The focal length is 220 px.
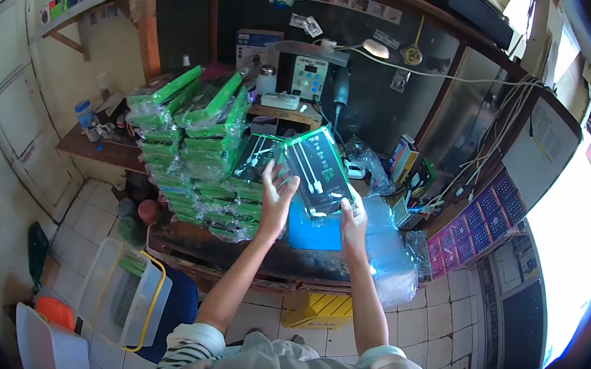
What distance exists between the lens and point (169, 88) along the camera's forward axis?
33.5 cm

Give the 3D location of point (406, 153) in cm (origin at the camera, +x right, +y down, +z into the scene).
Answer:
(43.5, -11.3, 75.7)

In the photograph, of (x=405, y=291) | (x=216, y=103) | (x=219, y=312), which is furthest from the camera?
(x=405, y=291)

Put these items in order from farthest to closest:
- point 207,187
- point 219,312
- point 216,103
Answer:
point 207,187
point 216,103
point 219,312

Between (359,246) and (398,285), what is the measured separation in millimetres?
331

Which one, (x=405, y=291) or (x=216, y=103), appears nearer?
(x=216, y=103)

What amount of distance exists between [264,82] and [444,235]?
72.7cm

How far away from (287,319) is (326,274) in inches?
26.83

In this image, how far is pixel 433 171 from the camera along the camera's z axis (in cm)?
69.5

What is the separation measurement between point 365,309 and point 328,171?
0.926ft

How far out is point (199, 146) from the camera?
1.318ft

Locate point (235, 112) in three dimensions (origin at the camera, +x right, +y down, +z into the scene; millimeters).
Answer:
(-116, -140, 392)

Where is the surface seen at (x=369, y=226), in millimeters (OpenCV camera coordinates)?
(250, 146, 697)

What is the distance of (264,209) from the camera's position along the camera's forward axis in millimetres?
376

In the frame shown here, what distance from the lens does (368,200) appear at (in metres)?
0.74

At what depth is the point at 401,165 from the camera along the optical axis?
811 millimetres

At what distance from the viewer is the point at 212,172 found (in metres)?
0.43

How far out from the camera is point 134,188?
1211 millimetres

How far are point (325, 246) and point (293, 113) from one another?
0.39m

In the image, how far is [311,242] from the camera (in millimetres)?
634

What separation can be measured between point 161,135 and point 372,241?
26.11 inches

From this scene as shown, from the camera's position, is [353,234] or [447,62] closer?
[353,234]

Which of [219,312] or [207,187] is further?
[207,187]
